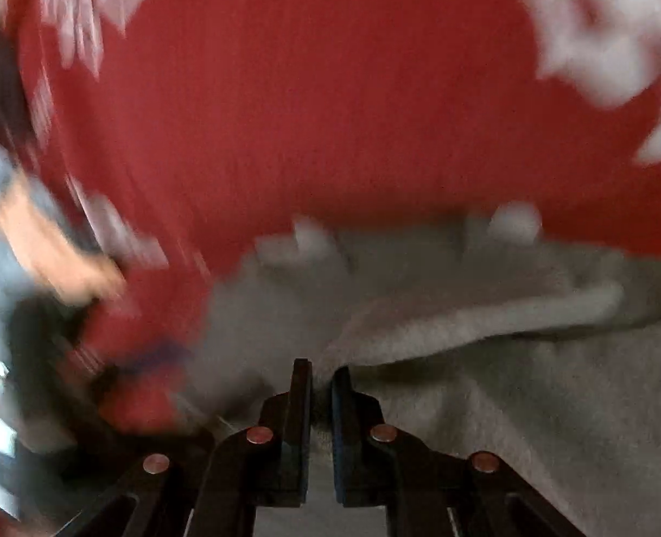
[request] Any idea how far the surface at [61, 90] is from the surface at [291, 519]? A rough figure will do.
[reply] That's roughly 63 cm.
[request] How far away does the surface at [61, 90] sit from the point where this was shot? A rough figure will do.
[reply] Approximately 33 cm.
[request] Quick one: depth of the surface at [263, 492]? A rough figure will do.
[reply] Estimated at 6 cm.
[request] what is distance of the surface at [291, 519] to the camera
A rough figure will do.
[reply] Its depth is about 20 cm.
[request] What distance is the surface at [500, 134] from the camera at? A rough figure will do.
[reply] I'd say 17 cm.
[request] The surface at [385, 61]: how much farther than the surface at [489, 77]? A rough figure will do.
[reply] Roughly 2 cm farther from the camera.
[request] Quick one: depth of the surface at [269, 88]? A rough figure will do.
[reply] About 22 cm.
